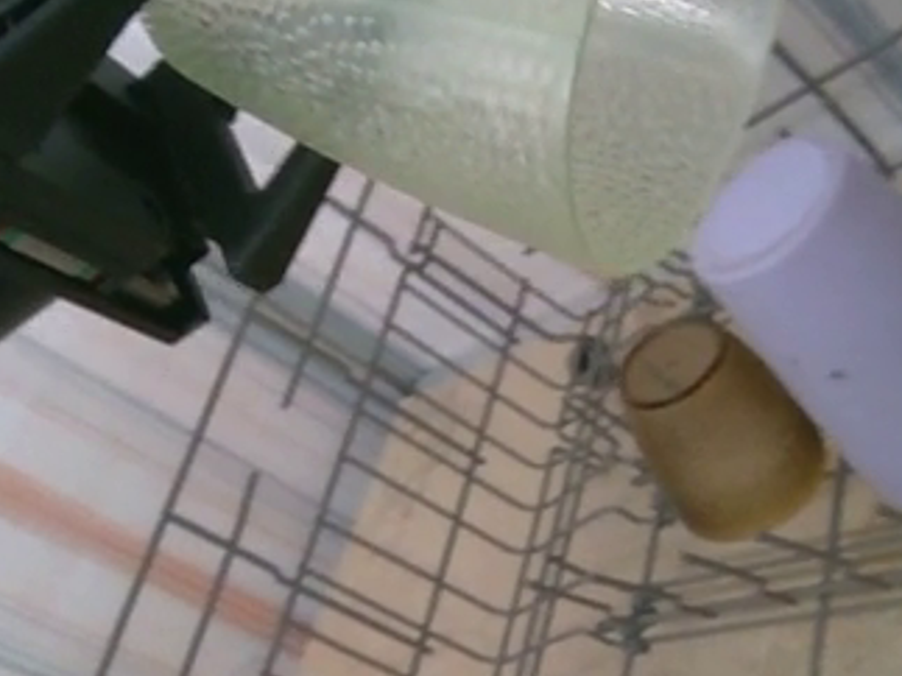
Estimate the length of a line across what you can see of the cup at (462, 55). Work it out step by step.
True size ≈ 12.1 cm
Edge pixels: (166, 55), (766, 55)
Size in the image = 766 - 166 = 600 px
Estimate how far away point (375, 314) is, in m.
0.974
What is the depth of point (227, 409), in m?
0.966
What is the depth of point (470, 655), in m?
0.652
